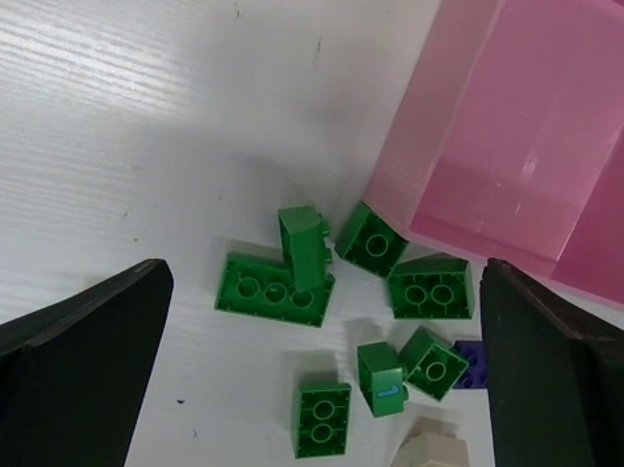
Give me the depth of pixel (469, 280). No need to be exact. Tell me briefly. Looks like 0.30 m.
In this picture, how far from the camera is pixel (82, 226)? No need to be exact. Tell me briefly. About 0.28 m.
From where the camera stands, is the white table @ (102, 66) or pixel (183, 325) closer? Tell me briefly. the white table @ (102, 66)
